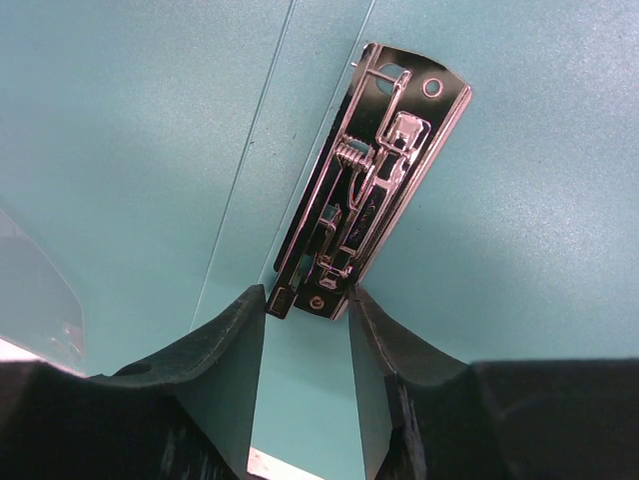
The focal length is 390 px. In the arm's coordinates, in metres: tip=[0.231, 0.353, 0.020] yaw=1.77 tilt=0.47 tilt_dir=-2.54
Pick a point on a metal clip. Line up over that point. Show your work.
Metal clip: at (404, 102)
Spot straight below the gripper: (306, 292)
Error right in the image: about 0.031 m
Error up in the image: about 0.069 m
Image right, in the arm's axes = (cos(yaw), sin(yaw)) = (cos(1.77), sin(1.77)) = (-0.198, 0.980)
Image up, in the arm's axes = (-sin(yaw), cos(yaw)) = (-0.980, -0.198)
Move = error right * image right + error up * image up = 0.031 * (-0.198, 0.980) + 0.069 * (-0.980, -0.198) = (-0.074, 0.017) m
Target = tip + move = (0.231, 0.353) + (-0.074, 0.017) = (0.157, 0.370) m
Distance to move = sqrt((-0.074)^2 + 0.017^2) = 0.076 m
Lined up before moving (within 0.02 m)? 0.076 >= 0.02, so no
